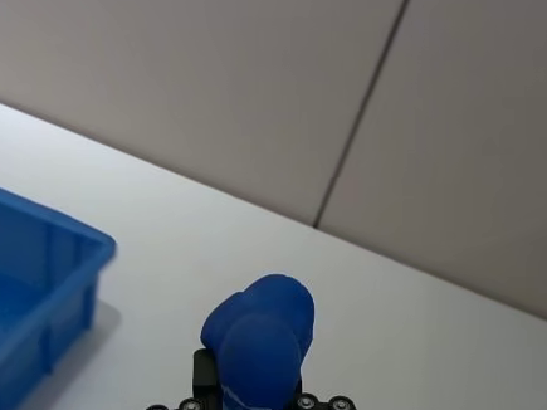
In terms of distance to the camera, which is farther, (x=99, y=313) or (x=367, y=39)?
(x=367, y=39)

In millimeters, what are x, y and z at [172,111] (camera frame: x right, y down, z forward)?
(-116, -108, 571)

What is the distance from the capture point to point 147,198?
0.53 metres

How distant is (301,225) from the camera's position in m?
0.57

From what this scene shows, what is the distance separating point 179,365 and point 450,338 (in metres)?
0.27

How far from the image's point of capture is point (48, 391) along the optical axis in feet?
1.00

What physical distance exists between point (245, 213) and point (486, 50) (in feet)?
0.92

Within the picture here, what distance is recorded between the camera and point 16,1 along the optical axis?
56.1 cm

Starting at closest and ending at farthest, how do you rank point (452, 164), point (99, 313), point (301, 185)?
point (99, 313)
point (452, 164)
point (301, 185)

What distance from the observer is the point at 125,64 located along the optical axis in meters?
0.56

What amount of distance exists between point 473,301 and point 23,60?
59.1cm

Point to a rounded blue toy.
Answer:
(259,333)

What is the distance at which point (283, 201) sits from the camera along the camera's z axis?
585mm

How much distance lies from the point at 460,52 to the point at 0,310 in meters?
0.44

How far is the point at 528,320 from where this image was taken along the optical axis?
53.9 centimetres

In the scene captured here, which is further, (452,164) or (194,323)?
(452,164)

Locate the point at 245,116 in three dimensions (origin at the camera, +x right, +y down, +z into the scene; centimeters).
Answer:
(-3.1, -9.7, 55.2)

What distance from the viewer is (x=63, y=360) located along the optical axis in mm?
328
